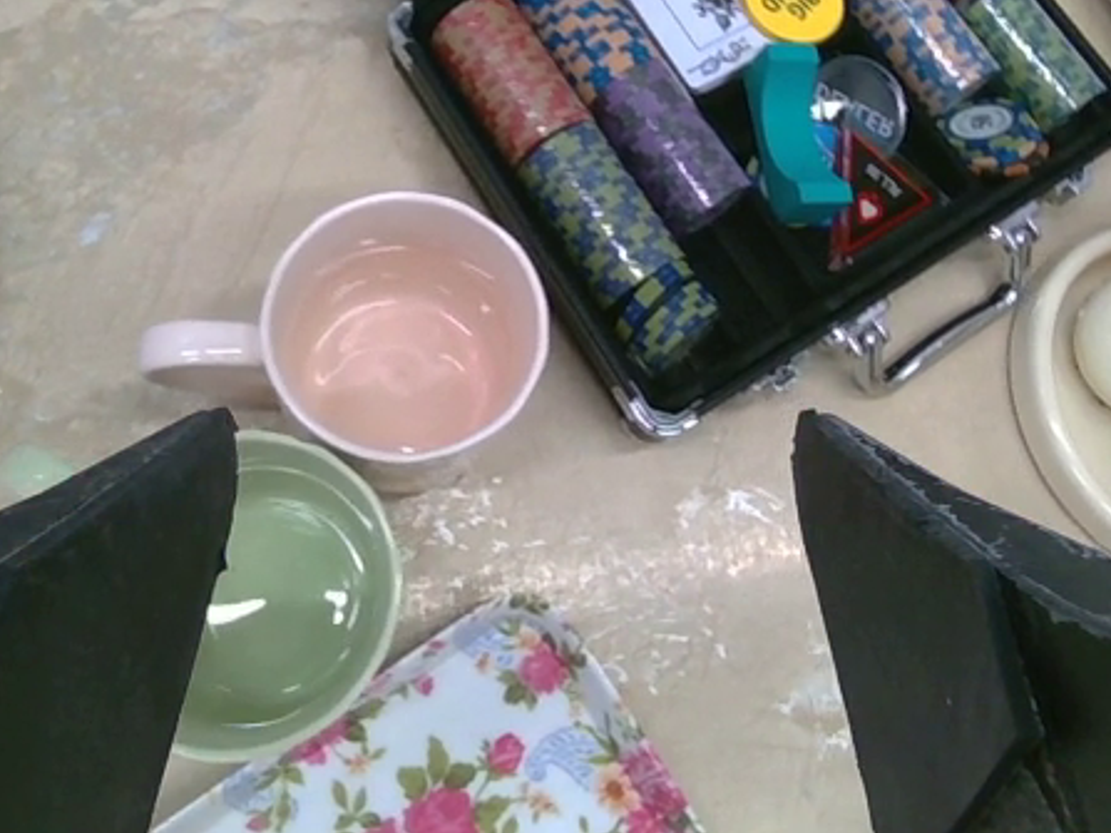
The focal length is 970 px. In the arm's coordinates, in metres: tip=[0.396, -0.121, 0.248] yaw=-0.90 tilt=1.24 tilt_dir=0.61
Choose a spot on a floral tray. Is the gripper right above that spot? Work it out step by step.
Floral tray: at (495, 749)
Going straight down, the gripper lands at: (433, 577)
Offset right in the picture ~ 0.025 m
Offset up in the picture ~ -0.059 m
Picture right, in the arm's axes = (cos(yaw), sin(yaw)) = (cos(-0.90), sin(-0.90)) = (0.622, -0.783)
Picture up, in the arm's axes = (-sin(yaw), cos(yaw)) = (0.783, 0.622)
Move = offset right * picture right + offset up * picture up = 0.025 * (0.622, -0.783) + (-0.059) * (0.783, 0.622) = (-0.031, -0.056) m
New position = tip + move = (0.396, -0.121) + (-0.031, -0.056) = (0.365, -0.177) m
Distance to move = sqrt((-0.031)**2 + (-0.056)**2) = 0.064 m
Lined up (within 0.02 m)? 0.064 >= 0.02, so no
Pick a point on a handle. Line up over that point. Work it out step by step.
Handle: at (210, 359)
Going straight down, the gripper lands at: (433, 577)
Offset right in the picture ~ -0.073 m
Offset up in the picture ~ 0.054 m
Picture right, in the arm's axes = (cos(yaw), sin(yaw)) = (cos(-0.90), sin(-0.90)) = (0.622, -0.783)
Picture up, in the arm's axes = (-sin(yaw), cos(yaw)) = (0.783, 0.622)
Move = offset right * picture right + offset up * picture up = -0.073 * (0.622, -0.783) + 0.054 * (0.783, 0.622) = (-0.003, 0.091) m
New position = tip + move = (0.396, -0.121) + (-0.003, 0.091) = (0.393, -0.030) m
Distance to move = sqrt((-0.003)**2 + 0.091**2) = 0.091 m
Lined up already (within 0.02 m)? 0.091 >= 0.02, so no
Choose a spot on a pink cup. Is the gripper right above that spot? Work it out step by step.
Pink cup: at (396, 339)
Going straight down, the gripper lands at: (433, 577)
Offset right in the picture ~ -0.019 m
Offset up in the picture ~ 0.088 m
Picture right, in the arm's axes = (cos(yaw), sin(yaw)) = (cos(-0.90), sin(-0.90)) = (0.622, -0.783)
Picture up, in the arm's axes = (-sin(yaw), cos(yaw)) = (0.783, 0.622)
Move = offset right * picture right + offset up * picture up = -0.019 * (0.622, -0.783) + 0.088 * (0.783, 0.622) = (0.057, 0.070) m
New position = tip + move = (0.396, -0.121) + (0.057, 0.070) = (0.453, -0.051) m
Distance to move = sqrt(0.057**2 + 0.070**2) = 0.090 m
Lined up (within 0.02 m)? 0.090 >= 0.02, so no
